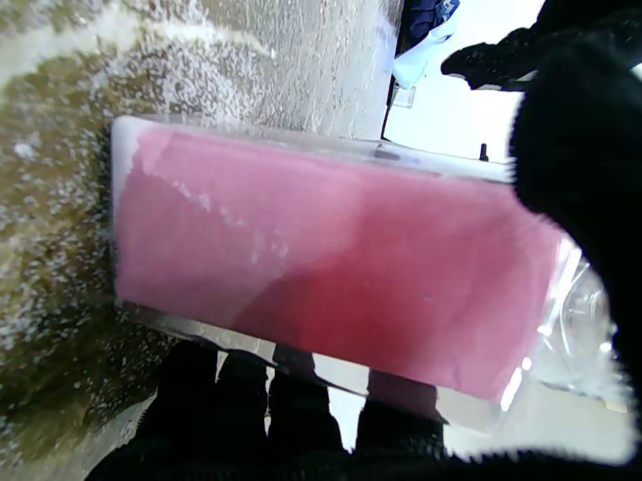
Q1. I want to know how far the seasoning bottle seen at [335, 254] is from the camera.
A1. 86 millimetres.

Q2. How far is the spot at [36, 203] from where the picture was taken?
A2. 78 millimetres.

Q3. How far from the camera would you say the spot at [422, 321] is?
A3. 87 millimetres.

